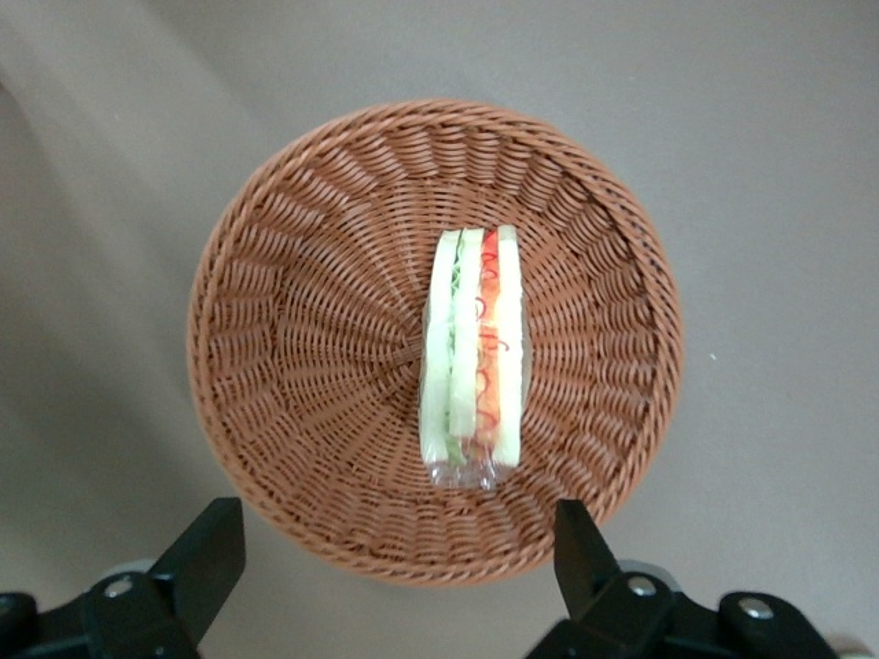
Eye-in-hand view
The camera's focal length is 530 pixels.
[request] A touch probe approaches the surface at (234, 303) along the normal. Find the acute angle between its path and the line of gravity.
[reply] Around 58°
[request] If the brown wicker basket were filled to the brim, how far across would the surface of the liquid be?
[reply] Around 27.3 centimeters
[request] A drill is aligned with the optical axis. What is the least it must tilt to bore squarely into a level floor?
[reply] Around 8°
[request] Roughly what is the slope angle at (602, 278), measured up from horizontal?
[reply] Around 66°
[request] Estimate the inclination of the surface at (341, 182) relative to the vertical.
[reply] Around 27°
